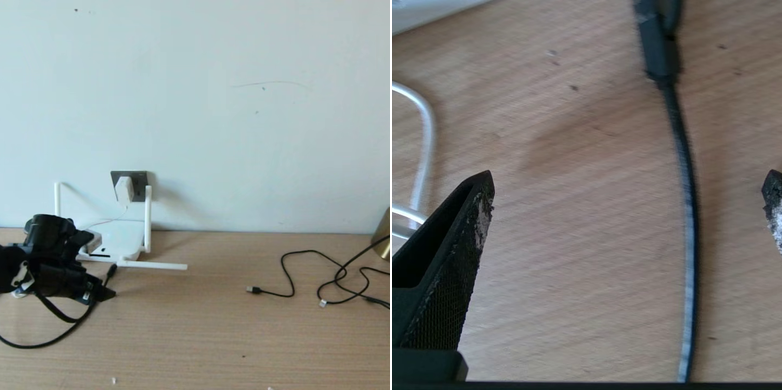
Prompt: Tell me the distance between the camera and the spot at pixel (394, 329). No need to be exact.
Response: Close to 0.07 metres.

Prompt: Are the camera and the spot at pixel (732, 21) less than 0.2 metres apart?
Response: yes

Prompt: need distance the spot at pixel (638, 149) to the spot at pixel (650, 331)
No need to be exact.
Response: Approximately 0.07 metres.

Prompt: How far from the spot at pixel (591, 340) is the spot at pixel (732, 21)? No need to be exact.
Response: Around 0.13 metres.

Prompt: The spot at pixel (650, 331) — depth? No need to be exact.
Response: 0.14 metres from the camera.

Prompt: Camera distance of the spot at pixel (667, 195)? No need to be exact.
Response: 0.14 metres or so.

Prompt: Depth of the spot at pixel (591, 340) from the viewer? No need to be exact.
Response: About 0.15 metres from the camera.

